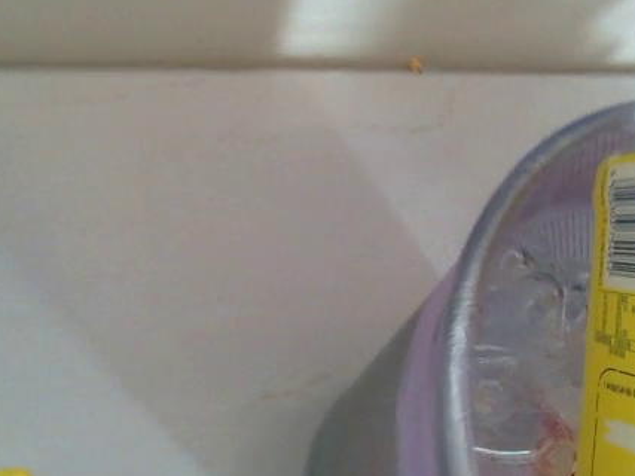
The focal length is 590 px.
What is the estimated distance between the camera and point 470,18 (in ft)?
1.87

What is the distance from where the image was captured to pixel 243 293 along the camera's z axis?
0.44 m

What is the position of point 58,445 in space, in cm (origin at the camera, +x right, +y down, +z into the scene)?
(-16.6, 13.3, 36.6)

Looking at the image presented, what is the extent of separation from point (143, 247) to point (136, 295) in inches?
1.51

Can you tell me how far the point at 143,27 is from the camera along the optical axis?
49.9 cm

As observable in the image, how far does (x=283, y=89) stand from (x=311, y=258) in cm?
16.8

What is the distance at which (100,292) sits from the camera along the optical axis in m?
0.42

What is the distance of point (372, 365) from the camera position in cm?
43.3

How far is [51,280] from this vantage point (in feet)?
1.36

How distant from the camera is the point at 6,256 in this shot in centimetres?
41.3

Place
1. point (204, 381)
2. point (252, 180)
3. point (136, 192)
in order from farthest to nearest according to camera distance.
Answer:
point (252, 180)
point (136, 192)
point (204, 381)

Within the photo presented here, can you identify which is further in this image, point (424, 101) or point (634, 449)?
point (424, 101)

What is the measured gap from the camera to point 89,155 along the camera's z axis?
46.5 centimetres

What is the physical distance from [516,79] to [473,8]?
0.10 metres

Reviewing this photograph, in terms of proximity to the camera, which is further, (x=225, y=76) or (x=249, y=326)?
(x=225, y=76)

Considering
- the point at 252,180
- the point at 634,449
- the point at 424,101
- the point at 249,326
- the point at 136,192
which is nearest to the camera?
the point at 634,449

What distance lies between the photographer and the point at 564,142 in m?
0.21

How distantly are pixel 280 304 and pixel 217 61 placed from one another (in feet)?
0.80

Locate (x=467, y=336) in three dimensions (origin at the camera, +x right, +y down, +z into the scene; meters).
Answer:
(0.044, 0.029, 0.171)

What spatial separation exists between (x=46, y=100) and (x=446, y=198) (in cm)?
34.6

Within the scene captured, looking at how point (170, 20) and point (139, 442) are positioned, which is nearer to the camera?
point (139, 442)

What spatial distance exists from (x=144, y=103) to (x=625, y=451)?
0.45 m

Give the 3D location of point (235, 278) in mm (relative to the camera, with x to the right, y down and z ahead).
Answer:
(-62, 32, 447)
